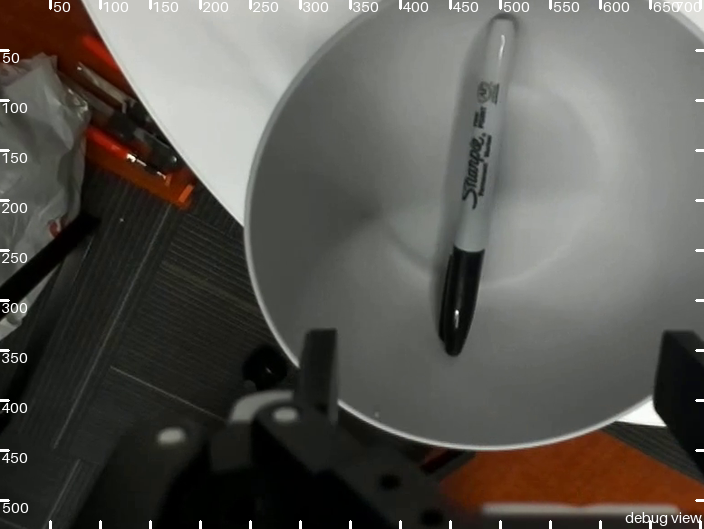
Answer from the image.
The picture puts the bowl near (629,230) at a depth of 26.0 centimeters.
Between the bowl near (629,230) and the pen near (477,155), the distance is 6.8 centimeters.
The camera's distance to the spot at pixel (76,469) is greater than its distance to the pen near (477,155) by 112.0 centimeters.
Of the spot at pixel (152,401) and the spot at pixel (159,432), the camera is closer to the spot at pixel (159,432).
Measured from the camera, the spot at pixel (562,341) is 26.8 centimeters away.
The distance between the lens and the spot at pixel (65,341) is 123.1 centimeters.
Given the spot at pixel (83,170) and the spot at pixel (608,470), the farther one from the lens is the spot at pixel (608,470).
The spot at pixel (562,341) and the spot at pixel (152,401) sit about 114.2 centimeters from each other.
